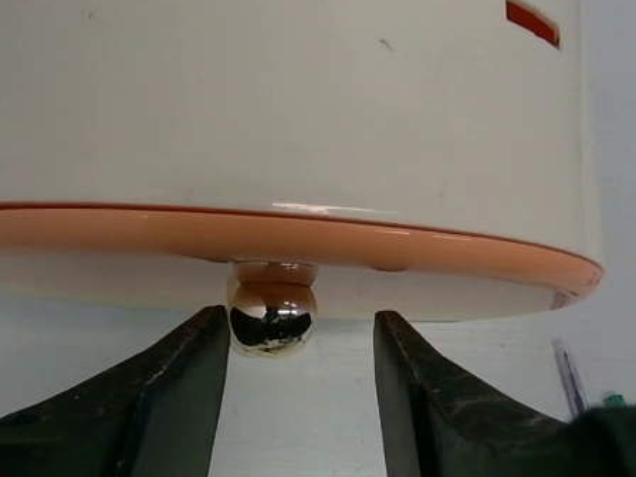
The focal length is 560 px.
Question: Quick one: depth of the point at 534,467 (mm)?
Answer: 44 mm

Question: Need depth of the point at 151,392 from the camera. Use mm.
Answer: 89 mm

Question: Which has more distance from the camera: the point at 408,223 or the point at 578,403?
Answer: The point at 578,403

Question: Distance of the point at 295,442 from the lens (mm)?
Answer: 343 mm

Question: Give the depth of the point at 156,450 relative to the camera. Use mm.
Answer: 91 mm

